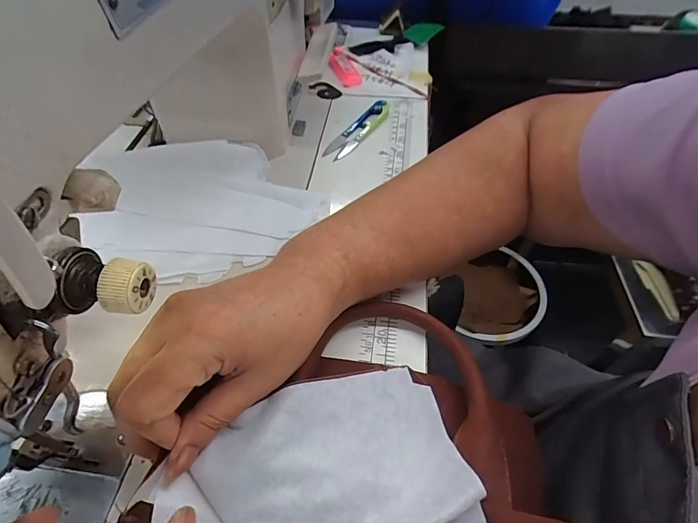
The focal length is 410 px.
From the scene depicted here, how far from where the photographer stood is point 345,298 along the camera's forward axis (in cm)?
24.5

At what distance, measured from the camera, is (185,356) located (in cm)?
18.1

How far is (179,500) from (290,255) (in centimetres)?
14.0

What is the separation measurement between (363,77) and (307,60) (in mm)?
124

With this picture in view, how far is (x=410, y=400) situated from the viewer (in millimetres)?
241

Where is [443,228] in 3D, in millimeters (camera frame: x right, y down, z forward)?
(64, -22, 275)

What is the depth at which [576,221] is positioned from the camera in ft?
0.94

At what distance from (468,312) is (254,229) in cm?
72.6

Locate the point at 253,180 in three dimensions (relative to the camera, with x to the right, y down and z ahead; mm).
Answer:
(-83, -70, 354)

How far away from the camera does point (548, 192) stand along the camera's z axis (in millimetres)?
286

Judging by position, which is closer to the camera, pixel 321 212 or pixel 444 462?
pixel 444 462

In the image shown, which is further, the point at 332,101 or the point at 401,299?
the point at 332,101

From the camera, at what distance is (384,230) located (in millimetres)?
258

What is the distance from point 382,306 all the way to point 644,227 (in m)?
0.16

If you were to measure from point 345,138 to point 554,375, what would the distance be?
0.32 metres

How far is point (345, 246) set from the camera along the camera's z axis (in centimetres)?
24.6

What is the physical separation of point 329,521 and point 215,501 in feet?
0.18

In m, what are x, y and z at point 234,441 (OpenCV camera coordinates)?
(-0.061, 0.097, 0.219)

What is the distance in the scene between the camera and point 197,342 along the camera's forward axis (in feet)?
0.60

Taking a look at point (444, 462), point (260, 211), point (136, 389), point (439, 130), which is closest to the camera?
point (136, 389)

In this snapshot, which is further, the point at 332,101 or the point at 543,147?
the point at 332,101

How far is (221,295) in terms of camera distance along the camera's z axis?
207 millimetres

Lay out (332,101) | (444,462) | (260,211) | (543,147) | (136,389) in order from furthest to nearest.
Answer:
(332,101) > (260,211) > (543,147) > (444,462) > (136,389)
